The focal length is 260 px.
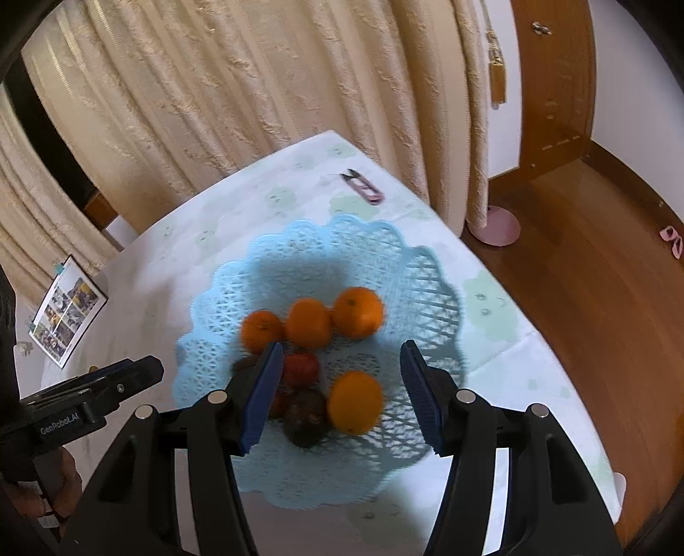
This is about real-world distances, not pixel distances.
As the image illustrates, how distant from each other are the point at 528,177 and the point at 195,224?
1.63 meters

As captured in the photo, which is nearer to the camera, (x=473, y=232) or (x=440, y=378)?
(x=440, y=378)

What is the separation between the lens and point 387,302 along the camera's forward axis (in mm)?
200

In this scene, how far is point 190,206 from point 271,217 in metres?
0.24

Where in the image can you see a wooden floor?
[599,278]

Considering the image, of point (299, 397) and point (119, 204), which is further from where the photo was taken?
point (119, 204)

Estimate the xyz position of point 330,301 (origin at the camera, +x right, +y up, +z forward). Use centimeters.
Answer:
(-0.8, -1.8, 23.0)

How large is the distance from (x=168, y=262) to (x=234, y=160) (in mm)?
373

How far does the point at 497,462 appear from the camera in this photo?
0.385ft

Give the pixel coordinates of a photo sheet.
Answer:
(69,310)

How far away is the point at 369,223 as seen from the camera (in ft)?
0.66

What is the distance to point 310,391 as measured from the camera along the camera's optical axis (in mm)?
168

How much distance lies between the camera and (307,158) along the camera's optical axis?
0.42m

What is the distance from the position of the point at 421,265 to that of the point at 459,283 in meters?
0.06

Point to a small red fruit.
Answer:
(302, 368)

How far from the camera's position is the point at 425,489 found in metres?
0.12

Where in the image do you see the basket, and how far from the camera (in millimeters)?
[325,240], 225 millimeters

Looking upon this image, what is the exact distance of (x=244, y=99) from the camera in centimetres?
51.7

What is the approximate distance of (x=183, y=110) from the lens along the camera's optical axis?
0.43 meters

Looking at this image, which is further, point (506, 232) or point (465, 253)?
point (506, 232)

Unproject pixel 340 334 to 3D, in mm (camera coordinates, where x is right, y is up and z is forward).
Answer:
(1, -40, 191)
